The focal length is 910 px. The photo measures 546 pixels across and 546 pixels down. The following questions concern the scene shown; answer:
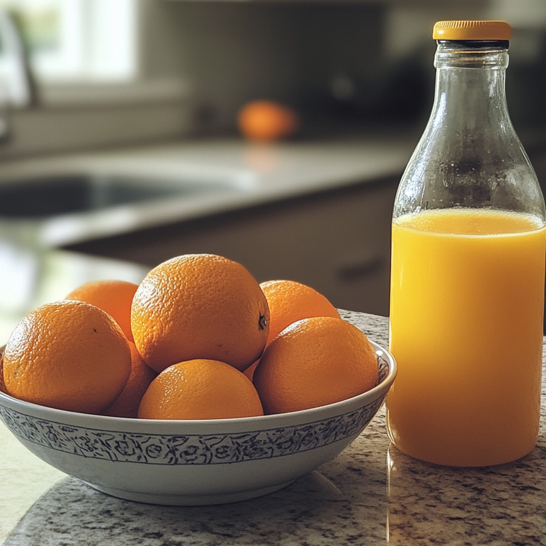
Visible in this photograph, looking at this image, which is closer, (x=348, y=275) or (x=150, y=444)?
(x=150, y=444)

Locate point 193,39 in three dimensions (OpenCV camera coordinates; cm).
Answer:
(-30, -89, 347)

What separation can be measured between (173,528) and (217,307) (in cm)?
14

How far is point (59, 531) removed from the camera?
56cm

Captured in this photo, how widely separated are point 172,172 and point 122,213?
2.07ft

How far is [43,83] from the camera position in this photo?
298 centimetres

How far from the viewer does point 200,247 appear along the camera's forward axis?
2073 millimetres

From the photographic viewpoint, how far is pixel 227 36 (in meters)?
3.60

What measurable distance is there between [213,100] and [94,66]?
1.70 feet

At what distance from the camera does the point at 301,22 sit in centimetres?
397

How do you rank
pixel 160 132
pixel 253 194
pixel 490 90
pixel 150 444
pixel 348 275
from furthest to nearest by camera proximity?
1. pixel 160 132
2. pixel 348 275
3. pixel 253 194
4. pixel 490 90
5. pixel 150 444

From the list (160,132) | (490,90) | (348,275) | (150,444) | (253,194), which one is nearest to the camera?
(150,444)

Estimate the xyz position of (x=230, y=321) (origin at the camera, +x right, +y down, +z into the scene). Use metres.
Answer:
(-0.03, 0.03, 0.59)

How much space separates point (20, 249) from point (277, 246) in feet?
2.48

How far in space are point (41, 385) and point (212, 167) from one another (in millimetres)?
2135

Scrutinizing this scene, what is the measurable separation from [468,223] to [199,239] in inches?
56.4

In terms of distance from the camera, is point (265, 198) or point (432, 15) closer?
point (265, 198)

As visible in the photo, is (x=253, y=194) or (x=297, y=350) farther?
(x=253, y=194)

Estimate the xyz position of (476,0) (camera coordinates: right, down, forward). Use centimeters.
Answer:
(88, -118, 394)

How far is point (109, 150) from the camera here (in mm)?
3105

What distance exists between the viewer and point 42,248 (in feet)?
5.68

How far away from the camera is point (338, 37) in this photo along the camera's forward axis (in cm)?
401

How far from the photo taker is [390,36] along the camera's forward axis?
397 centimetres
